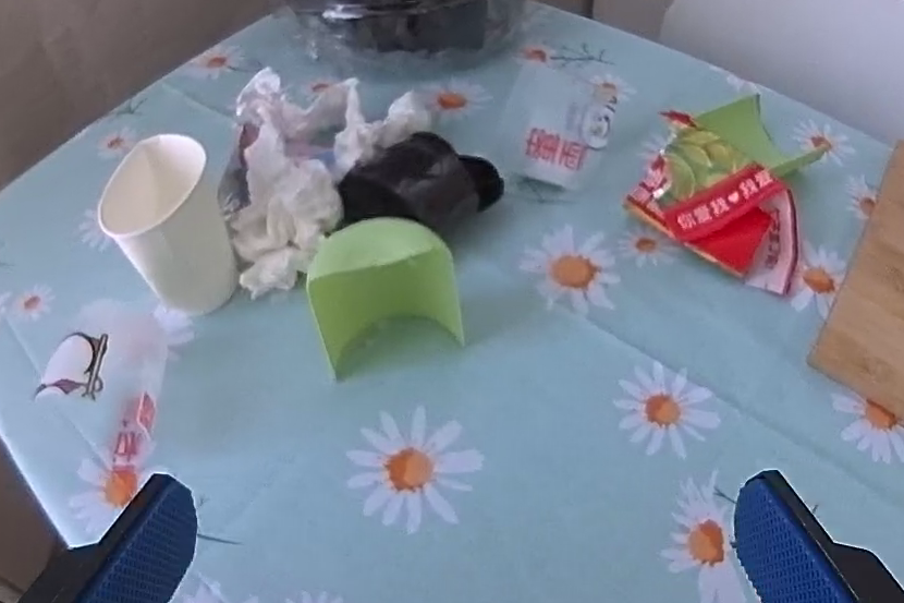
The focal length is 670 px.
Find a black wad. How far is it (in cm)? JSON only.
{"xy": [416, 184], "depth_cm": 37.6}
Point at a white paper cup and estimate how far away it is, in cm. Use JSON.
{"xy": [171, 222], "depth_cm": 32.3}
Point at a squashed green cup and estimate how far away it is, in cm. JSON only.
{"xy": [383, 293], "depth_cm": 33.3}
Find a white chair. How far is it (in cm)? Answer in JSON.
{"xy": [841, 48], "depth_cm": 54.5}
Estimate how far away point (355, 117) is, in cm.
45.3
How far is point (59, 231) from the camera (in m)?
0.450
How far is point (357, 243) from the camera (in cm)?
30.6
